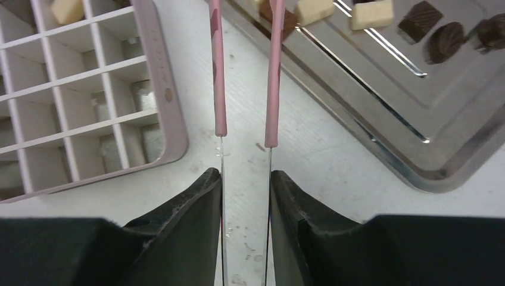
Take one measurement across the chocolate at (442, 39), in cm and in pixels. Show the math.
Physical size ≈ 2.6 cm
Opposite edges: (435, 32), (455, 52)
Size in the image = √((455 - 435)² + (52 - 32)²) = 28 px
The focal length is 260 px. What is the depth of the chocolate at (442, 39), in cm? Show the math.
Depth = focal length × physical size / size in the image = 260 × 2.6 / 28 = 24.1 cm
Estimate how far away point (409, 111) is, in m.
0.25
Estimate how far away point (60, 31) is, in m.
0.23
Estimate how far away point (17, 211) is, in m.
0.28
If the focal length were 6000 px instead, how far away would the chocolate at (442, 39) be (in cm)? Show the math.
Depth = focal length × physical size / size in the image = 6000 × 2.6 / 28 = 557.1 cm
